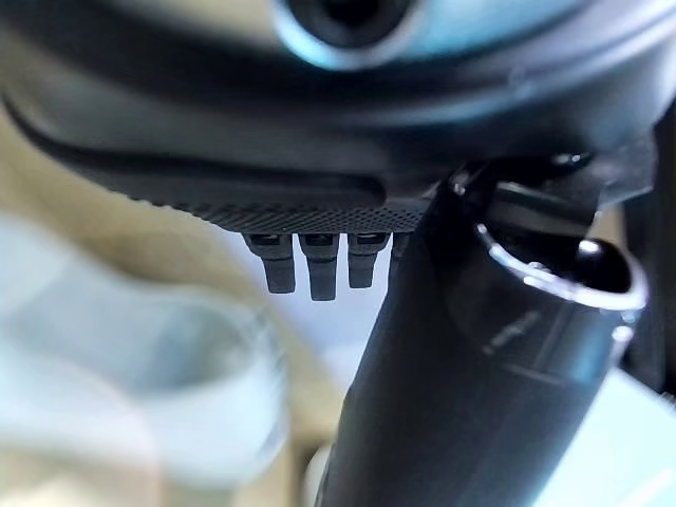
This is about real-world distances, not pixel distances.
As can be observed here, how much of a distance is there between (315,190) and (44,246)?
0.199 meters

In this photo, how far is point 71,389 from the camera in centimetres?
16.1

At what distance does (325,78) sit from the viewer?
42 millimetres

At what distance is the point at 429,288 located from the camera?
59 mm

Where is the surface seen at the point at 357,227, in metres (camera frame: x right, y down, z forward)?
(0.001, -0.011, 0.092)

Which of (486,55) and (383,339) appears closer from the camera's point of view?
(486,55)

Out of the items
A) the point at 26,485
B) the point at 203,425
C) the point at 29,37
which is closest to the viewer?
the point at 29,37

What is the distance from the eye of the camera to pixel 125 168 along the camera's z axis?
5.4cm

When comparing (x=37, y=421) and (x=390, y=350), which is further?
(x=37, y=421)

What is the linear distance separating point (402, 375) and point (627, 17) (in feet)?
0.208

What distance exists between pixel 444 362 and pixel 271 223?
5.5cm

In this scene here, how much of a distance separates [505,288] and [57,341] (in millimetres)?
222

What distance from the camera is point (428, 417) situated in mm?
63

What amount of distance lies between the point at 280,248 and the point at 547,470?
0.102 meters

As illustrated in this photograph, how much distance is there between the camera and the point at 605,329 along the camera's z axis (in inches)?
1.92

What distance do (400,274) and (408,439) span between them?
0.115 feet

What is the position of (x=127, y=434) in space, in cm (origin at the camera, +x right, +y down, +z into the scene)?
(-12.0, 8.9, 16.7)

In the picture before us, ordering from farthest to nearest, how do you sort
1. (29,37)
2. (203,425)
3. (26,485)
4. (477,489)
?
(203,425)
(26,485)
(477,489)
(29,37)

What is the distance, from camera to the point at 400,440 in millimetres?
69

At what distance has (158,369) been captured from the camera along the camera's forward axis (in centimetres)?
18.3

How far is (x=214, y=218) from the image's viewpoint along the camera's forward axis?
7.7 centimetres

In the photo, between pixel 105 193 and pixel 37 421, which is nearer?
pixel 37 421

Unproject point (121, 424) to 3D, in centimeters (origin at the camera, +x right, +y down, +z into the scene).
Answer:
(-12.3, 8.3, 16.8)
